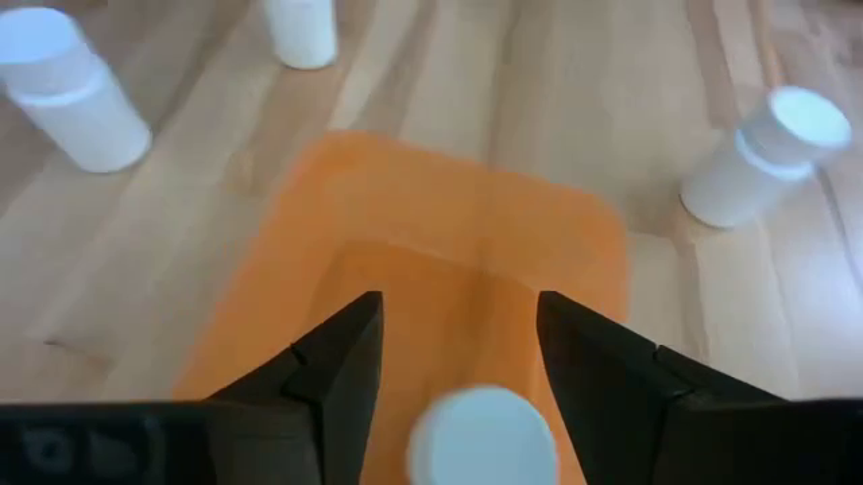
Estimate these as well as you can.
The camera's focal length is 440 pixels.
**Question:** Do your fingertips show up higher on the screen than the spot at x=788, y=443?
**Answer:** Yes.

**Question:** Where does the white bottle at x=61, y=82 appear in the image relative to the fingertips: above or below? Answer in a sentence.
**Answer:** The white bottle at x=61, y=82 appears above the fingertips in the image.

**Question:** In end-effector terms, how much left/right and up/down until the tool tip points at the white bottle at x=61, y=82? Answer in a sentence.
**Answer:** It needs 16.8 cm left and 5.5 cm up.

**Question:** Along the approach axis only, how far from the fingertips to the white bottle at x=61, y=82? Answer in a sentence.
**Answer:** It's 10.2 cm.

